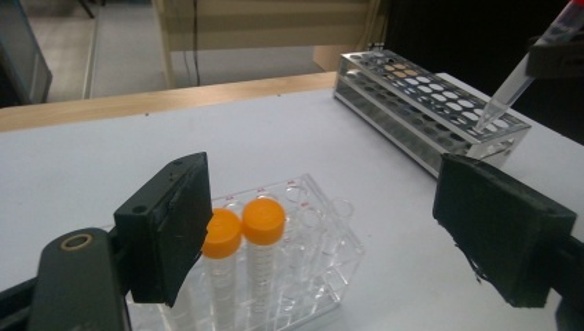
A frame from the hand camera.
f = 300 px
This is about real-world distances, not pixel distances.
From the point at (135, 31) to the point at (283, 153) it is 2.85 meters.
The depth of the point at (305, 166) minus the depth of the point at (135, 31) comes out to -2.24 meters.
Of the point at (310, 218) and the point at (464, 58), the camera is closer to the point at (310, 218).
